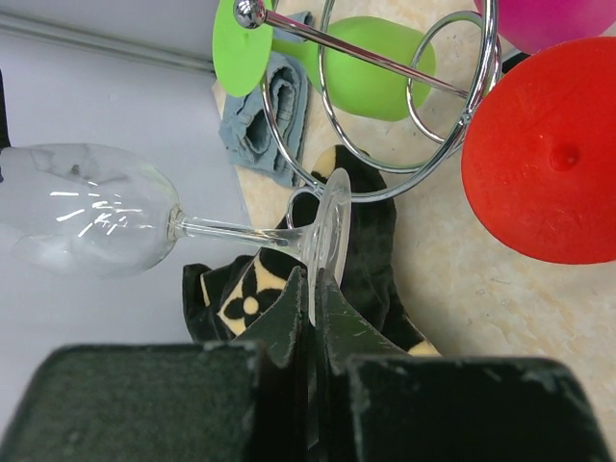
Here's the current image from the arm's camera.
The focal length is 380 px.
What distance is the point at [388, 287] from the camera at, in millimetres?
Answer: Roughly 404 mm.
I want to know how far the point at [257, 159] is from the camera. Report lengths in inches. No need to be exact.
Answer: Roughly 25 in.
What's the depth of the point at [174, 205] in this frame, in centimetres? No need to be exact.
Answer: Roughly 18 cm.
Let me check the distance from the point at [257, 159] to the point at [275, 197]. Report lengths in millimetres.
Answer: Roughly 77 mm.
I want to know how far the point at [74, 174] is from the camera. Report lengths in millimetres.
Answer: Roughly 163 mm.
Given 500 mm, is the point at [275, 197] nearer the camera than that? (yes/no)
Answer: No.
